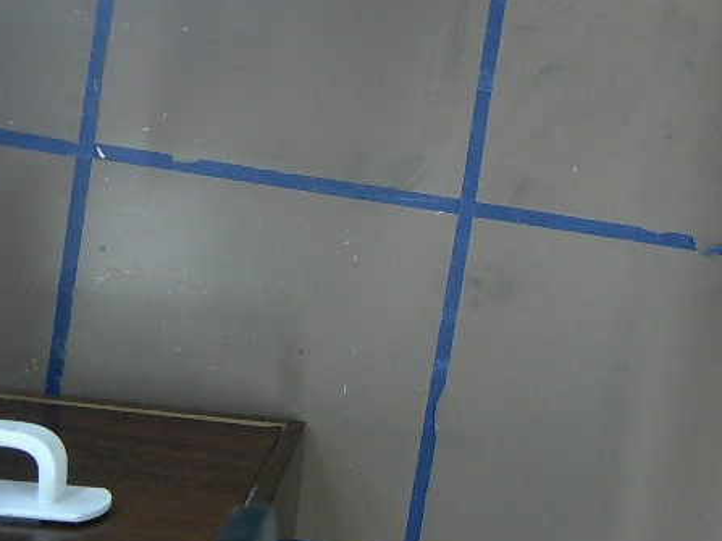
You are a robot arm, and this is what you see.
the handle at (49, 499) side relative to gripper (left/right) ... left
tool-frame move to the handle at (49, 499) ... left: 20.2 cm, then down: 8.4 cm, then forward: 18.7 cm
